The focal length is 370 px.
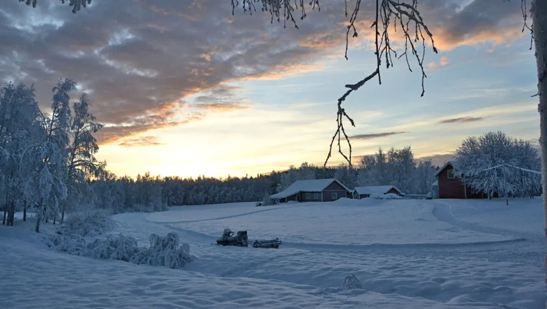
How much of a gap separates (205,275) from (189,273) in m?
0.57

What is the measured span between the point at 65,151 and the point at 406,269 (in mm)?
26077

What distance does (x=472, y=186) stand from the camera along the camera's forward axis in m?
45.2

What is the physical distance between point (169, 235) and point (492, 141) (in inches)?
1646

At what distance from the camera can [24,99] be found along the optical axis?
2675cm

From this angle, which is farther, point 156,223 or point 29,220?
point 156,223

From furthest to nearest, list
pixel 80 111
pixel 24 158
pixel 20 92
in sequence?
pixel 80 111
pixel 20 92
pixel 24 158

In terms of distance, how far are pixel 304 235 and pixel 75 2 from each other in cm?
1945

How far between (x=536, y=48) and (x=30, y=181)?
2554 centimetres

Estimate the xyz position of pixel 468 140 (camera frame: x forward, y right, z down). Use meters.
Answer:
(45.59, 23.82, -1.67)

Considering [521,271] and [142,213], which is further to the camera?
[142,213]

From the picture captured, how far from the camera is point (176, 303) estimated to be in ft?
24.6

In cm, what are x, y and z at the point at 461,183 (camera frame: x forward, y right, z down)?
(4956, 2504, 391)

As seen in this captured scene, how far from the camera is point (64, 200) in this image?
2692 centimetres

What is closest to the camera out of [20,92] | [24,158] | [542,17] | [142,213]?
[542,17]

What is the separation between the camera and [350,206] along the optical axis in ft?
153

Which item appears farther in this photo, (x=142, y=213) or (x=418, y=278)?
(x=142, y=213)

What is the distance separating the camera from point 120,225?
32844 mm

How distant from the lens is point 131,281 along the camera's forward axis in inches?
375

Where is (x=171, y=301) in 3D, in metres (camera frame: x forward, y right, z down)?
(7.59, -2.07, 2.99)

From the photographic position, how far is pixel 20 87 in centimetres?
2666

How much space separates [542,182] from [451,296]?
663cm

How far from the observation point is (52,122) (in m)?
26.0
